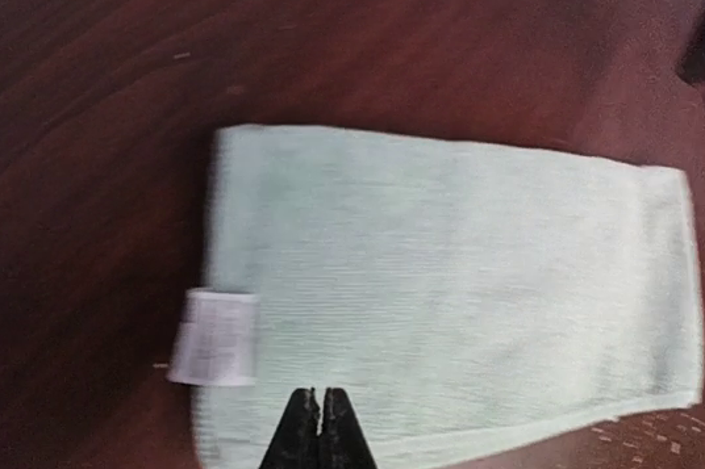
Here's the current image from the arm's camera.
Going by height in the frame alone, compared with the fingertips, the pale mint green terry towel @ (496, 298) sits higher.
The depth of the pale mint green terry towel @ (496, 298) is 167 mm.
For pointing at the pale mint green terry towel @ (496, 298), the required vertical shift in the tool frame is down.
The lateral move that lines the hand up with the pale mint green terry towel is 73 mm to the right.
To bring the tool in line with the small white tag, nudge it left.
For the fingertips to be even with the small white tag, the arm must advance 49 mm.
